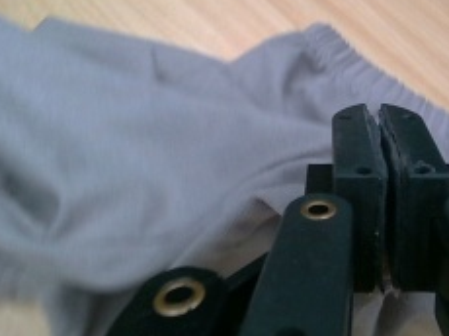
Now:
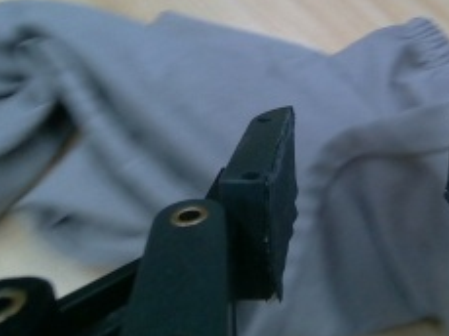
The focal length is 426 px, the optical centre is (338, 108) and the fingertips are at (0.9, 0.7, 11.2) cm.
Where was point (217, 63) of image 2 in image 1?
[100, 72]
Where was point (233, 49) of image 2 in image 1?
[120, 58]
